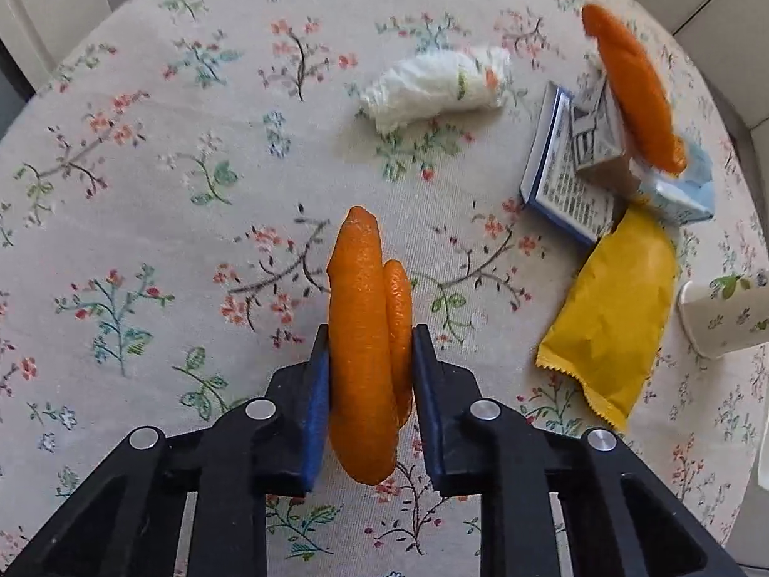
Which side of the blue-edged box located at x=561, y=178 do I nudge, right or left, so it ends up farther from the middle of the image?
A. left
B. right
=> A.
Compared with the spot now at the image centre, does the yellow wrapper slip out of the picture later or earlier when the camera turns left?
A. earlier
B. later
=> A.
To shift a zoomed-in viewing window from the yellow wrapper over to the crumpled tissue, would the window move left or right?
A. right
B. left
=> B.
